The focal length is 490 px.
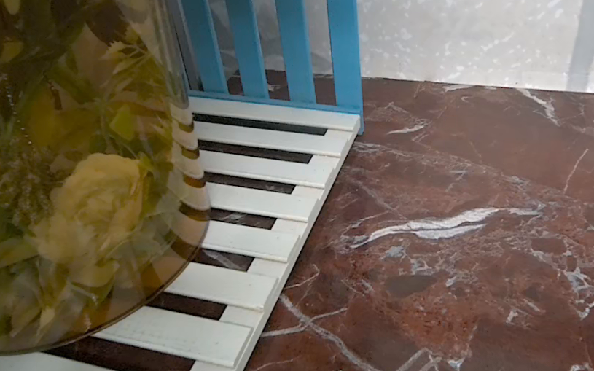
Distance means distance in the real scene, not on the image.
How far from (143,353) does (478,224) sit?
19.7cm

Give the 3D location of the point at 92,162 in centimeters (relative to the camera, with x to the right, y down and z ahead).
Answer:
(-8.4, -1.0, 22.9)

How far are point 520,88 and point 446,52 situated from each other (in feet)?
0.261

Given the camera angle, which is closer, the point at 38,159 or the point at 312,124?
the point at 38,159

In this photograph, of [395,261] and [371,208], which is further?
[371,208]

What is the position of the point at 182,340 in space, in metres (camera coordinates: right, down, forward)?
(-0.050, 0.067, 0.244)

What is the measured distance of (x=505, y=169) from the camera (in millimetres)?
333

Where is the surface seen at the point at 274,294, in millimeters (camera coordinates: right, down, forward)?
(-9, 52, 261)

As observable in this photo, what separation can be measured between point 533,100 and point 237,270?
11.41 inches

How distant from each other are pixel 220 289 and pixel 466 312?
12.8 centimetres

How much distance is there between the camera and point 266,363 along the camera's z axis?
24.8cm

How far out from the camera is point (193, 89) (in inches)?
16.85

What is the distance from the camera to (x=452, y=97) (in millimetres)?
417

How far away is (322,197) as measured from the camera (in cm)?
31.3

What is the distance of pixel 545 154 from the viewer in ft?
1.118

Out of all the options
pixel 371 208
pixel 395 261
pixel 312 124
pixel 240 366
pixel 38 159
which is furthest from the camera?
pixel 312 124

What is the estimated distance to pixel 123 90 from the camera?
0.224 meters

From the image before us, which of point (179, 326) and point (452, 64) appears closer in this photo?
point (179, 326)

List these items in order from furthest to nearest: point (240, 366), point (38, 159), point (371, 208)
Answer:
point (371, 208), point (240, 366), point (38, 159)

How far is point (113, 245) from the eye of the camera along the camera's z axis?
0.247 meters

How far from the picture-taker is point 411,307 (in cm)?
25.8

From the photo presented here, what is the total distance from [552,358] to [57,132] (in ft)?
0.776

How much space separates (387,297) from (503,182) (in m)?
0.125
